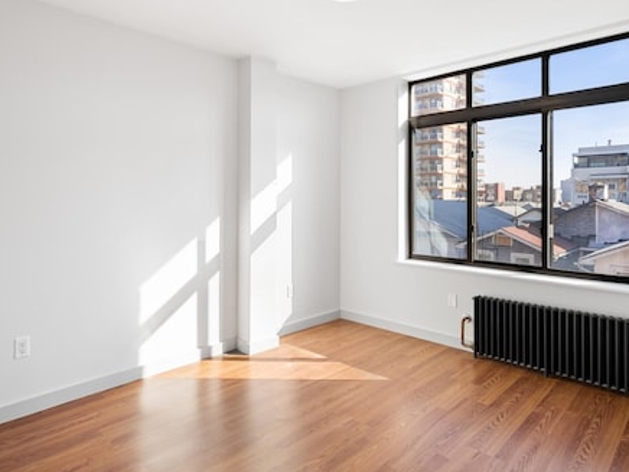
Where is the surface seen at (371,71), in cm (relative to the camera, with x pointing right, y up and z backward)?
(56, 165, -440)

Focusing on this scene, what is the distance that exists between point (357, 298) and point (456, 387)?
1.84 m

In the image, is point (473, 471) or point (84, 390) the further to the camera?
point (84, 390)

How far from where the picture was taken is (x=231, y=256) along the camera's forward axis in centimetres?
403

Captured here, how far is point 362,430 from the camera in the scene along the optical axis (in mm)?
2770

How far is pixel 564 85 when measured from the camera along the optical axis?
3.68 m

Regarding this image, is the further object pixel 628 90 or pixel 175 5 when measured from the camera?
pixel 628 90

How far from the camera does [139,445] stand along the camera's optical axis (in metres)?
2.53

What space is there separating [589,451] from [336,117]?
12.3 feet

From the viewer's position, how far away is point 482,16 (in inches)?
122

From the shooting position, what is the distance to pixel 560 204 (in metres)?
3.81

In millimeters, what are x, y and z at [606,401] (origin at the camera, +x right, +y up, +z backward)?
(1972, -1116, -3222)

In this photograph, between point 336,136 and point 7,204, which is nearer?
point 7,204

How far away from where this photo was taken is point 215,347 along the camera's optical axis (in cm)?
394

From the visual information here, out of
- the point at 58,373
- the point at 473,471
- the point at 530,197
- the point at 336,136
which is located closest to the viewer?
the point at 473,471

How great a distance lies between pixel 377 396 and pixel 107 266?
84.3 inches

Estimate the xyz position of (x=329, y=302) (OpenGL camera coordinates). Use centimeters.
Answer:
(16, -75, -517)

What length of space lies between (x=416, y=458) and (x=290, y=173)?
2925 millimetres

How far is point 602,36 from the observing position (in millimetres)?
3428

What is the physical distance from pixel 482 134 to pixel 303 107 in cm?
181

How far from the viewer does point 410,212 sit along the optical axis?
4.80 m

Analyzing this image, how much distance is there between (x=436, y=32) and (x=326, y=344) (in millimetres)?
2890

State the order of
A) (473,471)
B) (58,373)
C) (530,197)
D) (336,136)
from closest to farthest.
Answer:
(473,471) → (58,373) → (530,197) → (336,136)
